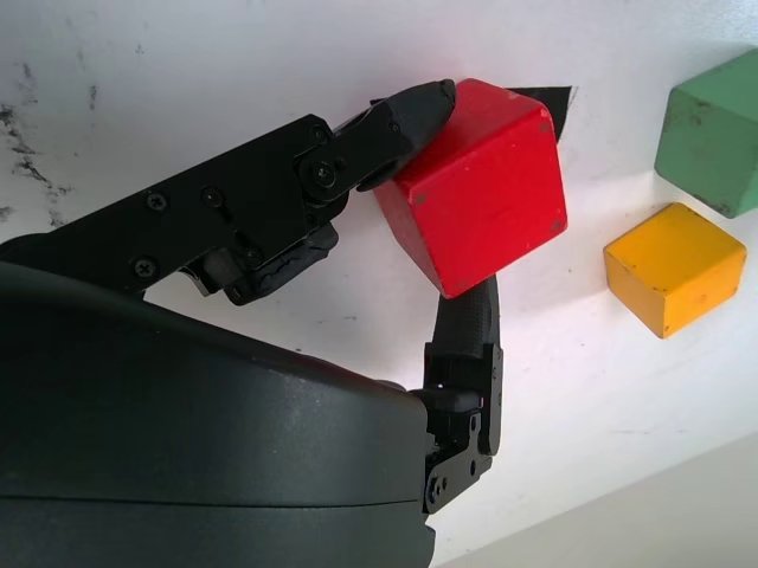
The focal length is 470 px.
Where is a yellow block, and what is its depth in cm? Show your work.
Location: (675, 266)
Edge pixels: (645, 220), (706, 311)
Span in pixels = √((706 − 645)² + (311 − 220)²) = 110 px
Actual span ≈ 6.2 cm
Depth = focal length × actual span / span in pixels = 470 × 6.2 / 110 = 26.5 cm
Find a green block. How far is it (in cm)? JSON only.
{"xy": [706, 156], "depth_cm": 20.9}
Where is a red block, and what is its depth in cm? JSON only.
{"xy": [477, 201], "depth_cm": 12.5}
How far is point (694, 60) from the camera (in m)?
0.206
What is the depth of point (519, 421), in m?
0.397
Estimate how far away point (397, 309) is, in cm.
24.0
